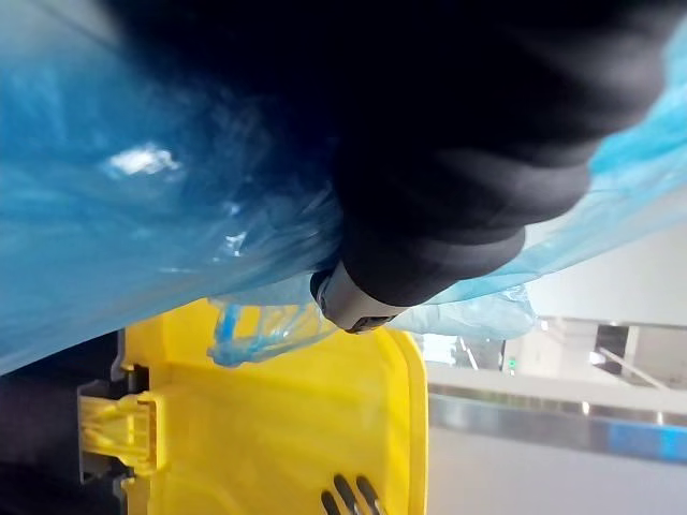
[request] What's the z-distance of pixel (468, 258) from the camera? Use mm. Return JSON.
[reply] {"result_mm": 74}
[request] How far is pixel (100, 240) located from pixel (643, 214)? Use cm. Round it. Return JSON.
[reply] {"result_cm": 17}
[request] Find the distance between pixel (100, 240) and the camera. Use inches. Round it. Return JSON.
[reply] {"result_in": 3}
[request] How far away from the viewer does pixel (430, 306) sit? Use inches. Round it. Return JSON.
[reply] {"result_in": 6}
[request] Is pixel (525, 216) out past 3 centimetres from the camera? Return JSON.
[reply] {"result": true}
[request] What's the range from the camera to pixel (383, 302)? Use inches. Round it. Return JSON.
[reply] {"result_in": 4}
